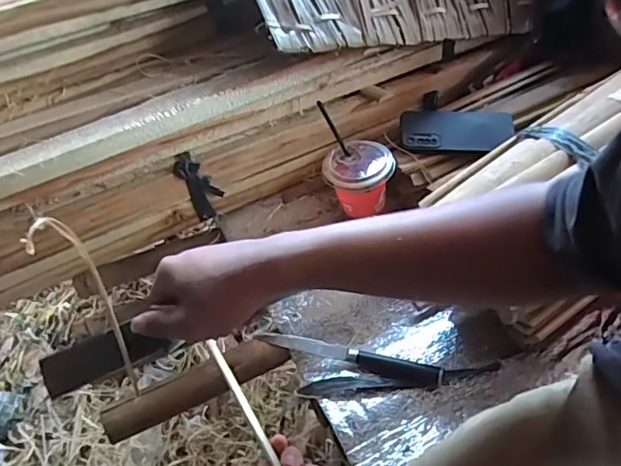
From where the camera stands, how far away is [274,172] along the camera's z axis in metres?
0.76

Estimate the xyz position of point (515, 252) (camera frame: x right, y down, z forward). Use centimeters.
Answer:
(15.1, 1.5, 38.2)

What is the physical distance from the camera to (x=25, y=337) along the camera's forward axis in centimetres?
122.6

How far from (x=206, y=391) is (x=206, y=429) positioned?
482 mm

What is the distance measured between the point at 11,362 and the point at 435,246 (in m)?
1.16

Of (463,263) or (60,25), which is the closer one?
(463,263)

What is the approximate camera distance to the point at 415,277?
39.7cm

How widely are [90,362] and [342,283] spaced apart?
215 millimetres

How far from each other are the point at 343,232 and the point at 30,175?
41.2 cm

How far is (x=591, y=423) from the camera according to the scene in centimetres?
37.1

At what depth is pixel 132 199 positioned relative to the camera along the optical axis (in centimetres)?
67.8

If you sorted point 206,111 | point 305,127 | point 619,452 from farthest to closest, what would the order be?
1. point 305,127
2. point 206,111
3. point 619,452

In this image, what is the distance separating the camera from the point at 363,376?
1.919 feet

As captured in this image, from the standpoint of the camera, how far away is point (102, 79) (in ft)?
2.40

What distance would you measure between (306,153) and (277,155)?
0.05m

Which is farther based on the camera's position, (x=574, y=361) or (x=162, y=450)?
(x=162, y=450)

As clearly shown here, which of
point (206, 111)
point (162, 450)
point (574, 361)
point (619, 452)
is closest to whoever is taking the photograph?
point (619, 452)

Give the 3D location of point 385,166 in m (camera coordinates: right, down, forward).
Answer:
(0.098, -0.087, 0.672)

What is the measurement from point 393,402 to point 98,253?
1.403 feet

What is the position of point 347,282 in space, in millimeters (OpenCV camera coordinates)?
(29, 39, 401)

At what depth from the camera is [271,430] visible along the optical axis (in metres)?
1.09

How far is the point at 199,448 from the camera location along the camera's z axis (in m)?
1.04

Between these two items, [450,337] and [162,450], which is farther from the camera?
[162,450]
